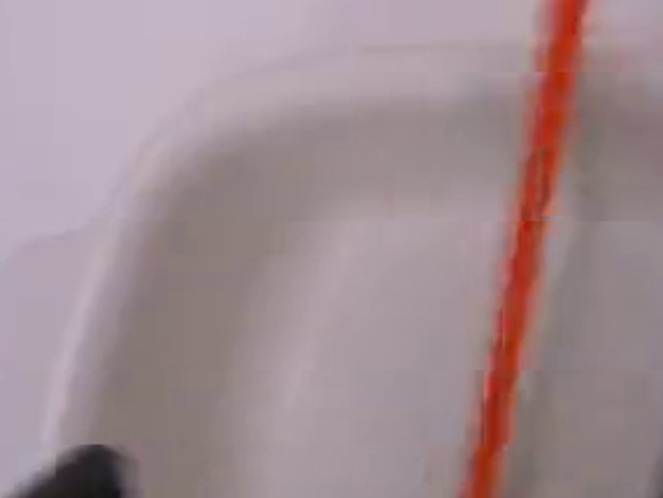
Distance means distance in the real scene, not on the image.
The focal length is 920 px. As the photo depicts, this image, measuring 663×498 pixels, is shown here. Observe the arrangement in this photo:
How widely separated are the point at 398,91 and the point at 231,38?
75 millimetres

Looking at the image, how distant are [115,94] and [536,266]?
11.9 centimetres

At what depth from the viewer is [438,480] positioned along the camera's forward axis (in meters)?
0.185

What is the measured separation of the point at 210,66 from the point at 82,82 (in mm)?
39

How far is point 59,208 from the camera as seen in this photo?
238 millimetres

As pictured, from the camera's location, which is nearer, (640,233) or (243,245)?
(640,233)

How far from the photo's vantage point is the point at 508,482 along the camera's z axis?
0.589ft

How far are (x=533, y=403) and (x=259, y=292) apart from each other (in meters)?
0.063

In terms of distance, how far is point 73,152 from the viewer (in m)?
0.239

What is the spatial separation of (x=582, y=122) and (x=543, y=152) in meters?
0.014

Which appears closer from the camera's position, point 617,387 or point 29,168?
point 617,387

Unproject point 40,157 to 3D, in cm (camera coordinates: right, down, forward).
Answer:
(-7.6, -2.4, 24.3)

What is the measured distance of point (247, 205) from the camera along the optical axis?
189 mm

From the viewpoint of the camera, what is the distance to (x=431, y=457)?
186mm

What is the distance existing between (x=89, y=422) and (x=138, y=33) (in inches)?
4.13

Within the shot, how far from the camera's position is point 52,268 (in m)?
0.184

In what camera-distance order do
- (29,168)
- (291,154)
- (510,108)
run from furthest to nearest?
1. (29,168)
2. (291,154)
3. (510,108)

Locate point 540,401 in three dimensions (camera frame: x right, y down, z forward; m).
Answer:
(0.041, 0.029, 0.179)

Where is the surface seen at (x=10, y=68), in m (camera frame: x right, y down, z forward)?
(-0.088, -0.050, 0.252)

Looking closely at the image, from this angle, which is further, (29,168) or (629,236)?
(29,168)

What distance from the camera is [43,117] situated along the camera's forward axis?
0.244m

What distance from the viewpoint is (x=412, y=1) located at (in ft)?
0.674

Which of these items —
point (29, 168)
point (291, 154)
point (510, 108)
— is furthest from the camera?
point (29, 168)
